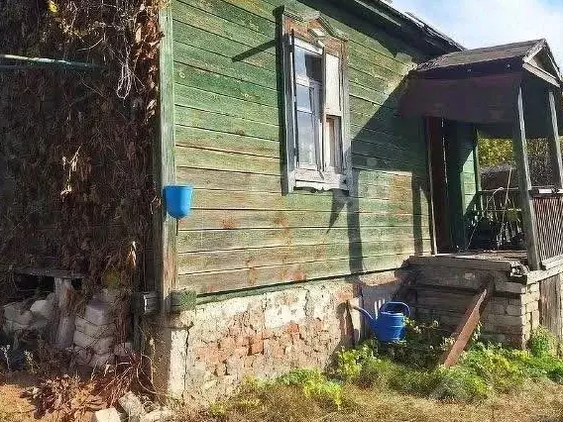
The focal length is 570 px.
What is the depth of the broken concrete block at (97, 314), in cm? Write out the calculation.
Edges: (83, 312), (111, 312)
True size: about 23.2 cm
Size in the image = 111 - 83 = 28 px
Depth = focal length * true size / size in the image = 570 * 23.2 / 28 = 472.3 cm
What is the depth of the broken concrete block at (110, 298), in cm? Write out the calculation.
Edges: (98, 291), (122, 301)
True size: about 21.5 cm
Size in the image = sqrt((122 - 98)^2 + (301 - 291)^2) = 26 px
Depth = focal length * true size / size in the image = 570 * 21.5 / 26 = 471.3 cm
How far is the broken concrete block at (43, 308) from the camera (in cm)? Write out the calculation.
Edges: (49, 294), (49, 319)
True size: about 23.2 cm
Size in the image = 319 - 294 = 25 px
Depth = focal length * true size / size in the image = 570 * 23.2 / 25 = 529.0 cm
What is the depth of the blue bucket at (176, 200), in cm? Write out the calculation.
Edges: (177, 184), (177, 219)
True size: about 29.1 cm
Size in the image = 219 - 184 = 35 px
Depth = focal length * true size / size in the image = 570 * 29.1 / 35 = 473.9 cm
